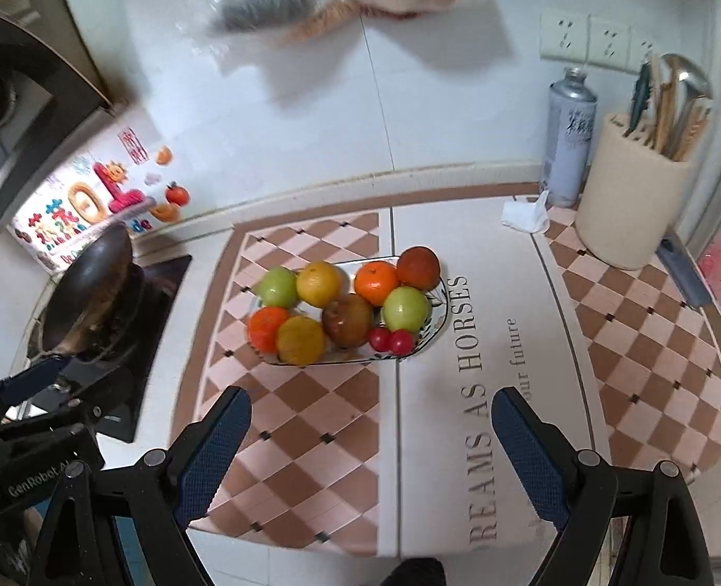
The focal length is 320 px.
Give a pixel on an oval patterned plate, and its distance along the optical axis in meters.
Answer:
[437, 324], 0.374 meters

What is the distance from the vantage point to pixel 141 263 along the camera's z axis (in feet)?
2.203

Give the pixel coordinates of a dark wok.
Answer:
(87,290)

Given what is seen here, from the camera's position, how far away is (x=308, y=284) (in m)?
0.411

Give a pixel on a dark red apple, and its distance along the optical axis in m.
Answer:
[347,320], 0.366 m

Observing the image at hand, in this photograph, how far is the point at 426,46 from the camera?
35.8 cm

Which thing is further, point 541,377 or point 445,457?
point 541,377

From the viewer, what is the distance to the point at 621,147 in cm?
26.8

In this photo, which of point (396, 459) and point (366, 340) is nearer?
point (396, 459)

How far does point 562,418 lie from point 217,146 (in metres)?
0.660

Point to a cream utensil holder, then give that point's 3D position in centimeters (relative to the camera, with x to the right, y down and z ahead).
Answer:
[629,196], at (34.5, -12.8, 29.7)

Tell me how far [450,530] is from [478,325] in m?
0.248

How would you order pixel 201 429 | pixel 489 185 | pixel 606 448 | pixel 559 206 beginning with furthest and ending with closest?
1. pixel 489 185
2. pixel 559 206
3. pixel 606 448
4. pixel 201 429

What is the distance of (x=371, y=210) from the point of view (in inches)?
22.24

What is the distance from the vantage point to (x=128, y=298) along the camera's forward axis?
476mm

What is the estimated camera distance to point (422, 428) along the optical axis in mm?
329

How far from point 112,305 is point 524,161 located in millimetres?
764

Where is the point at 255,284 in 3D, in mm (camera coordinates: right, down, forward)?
(-175, -14, 520)

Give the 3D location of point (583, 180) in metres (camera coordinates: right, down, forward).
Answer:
(0.386, -0.199, 0.442)

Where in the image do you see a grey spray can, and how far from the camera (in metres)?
(572, 135), 0.365 metres

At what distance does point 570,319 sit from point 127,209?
0.880 metres

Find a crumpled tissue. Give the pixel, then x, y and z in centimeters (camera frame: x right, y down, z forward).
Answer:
[527,214], at (26.8, -12.8, 46.3)

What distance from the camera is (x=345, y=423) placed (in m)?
0.351
